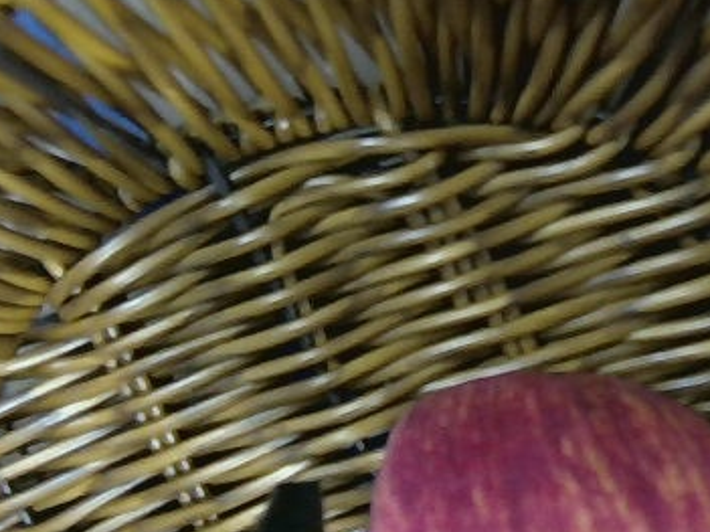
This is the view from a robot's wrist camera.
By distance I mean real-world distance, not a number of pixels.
Length of the straight line joining pixel (79, 98) and pixel (585, 508)? 84 mm
How far is pixel (199, 179) beyond pixel (537, 387) as seen from the camera? 23 mm
From where this photo was taken, how far away is pixel (41, 518)? 174 mm
depth check: pixel (379, 454) beyond pixel (640, 61)? Yes
